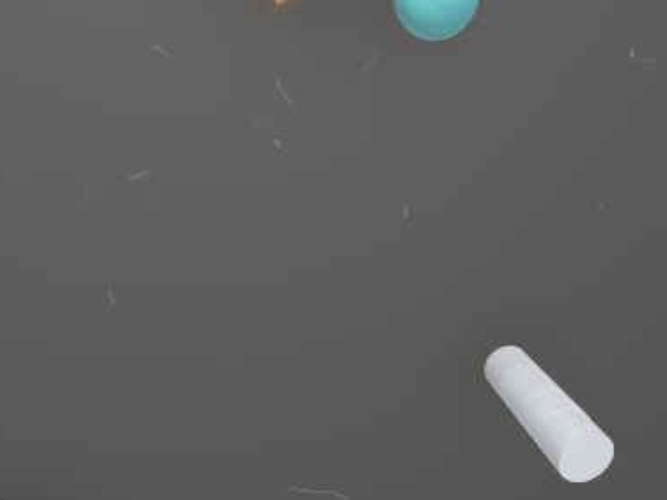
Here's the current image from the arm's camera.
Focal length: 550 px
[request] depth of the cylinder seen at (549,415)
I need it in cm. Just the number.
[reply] 19.1
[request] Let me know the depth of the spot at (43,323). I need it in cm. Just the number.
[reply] 21.1
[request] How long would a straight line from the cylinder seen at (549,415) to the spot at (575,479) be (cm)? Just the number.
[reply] 2.4
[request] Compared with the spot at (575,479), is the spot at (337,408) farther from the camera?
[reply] yep
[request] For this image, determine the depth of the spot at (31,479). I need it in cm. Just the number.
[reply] 22.8
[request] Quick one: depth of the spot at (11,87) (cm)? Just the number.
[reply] 18.9
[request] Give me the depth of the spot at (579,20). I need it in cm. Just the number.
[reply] 20.5
